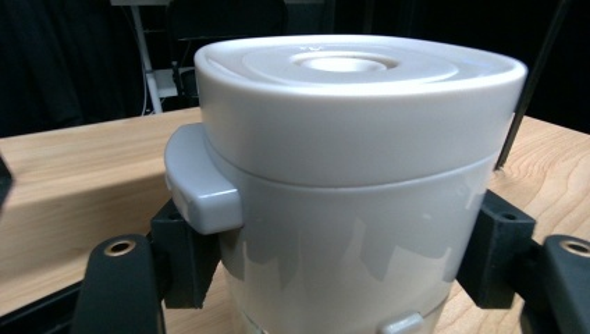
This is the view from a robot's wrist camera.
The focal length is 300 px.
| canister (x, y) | (348,188) |
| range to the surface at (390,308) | 7 cm |
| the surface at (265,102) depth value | 5 cm |
